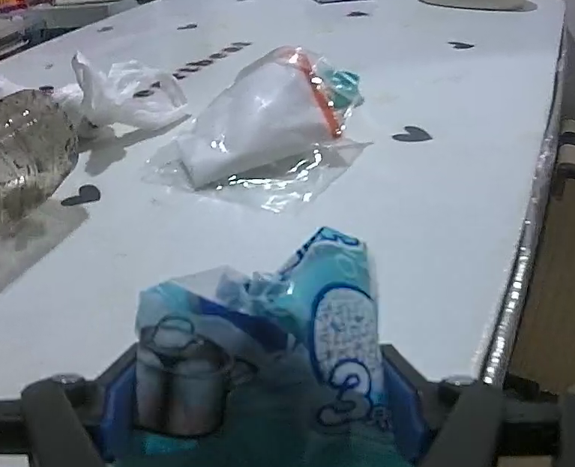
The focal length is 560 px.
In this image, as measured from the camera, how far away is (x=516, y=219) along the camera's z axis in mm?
286

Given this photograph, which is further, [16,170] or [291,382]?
[16,170]

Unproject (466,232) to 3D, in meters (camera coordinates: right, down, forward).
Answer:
(0.093, 0.000, 0.279)

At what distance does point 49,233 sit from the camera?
303 millimetres

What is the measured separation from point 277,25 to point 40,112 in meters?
0.464

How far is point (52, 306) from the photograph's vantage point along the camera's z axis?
0.813 feet

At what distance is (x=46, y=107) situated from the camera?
0.984 ft

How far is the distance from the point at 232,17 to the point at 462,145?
0.495 metres

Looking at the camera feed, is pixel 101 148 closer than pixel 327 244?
No

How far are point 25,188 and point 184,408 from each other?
0.213 m

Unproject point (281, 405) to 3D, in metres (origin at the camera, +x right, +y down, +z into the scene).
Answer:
(-0.001, 0.036, 0.113)

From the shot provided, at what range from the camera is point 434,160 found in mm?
347

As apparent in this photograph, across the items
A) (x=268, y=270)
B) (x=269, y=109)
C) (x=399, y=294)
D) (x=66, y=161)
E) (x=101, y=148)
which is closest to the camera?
(x=399, y=294)

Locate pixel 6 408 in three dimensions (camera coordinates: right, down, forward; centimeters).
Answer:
(-5.0, 3.1, 8.7)

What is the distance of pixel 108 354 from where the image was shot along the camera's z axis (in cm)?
22.1

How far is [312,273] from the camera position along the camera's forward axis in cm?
12.4

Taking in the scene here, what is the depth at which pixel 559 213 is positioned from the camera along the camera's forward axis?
80.5 cm

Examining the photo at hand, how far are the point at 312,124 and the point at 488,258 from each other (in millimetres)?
139

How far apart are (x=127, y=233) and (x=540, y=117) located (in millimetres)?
318

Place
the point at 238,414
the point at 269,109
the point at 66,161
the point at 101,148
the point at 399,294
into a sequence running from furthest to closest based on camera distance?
the point at 101,148
the point at 269,109
the point at 66,161
the point at 399,294
the point at 238,414

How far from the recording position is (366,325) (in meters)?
0.119

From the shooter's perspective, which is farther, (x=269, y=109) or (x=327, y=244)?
(x=269, y=109)

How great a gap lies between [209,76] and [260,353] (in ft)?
1.488
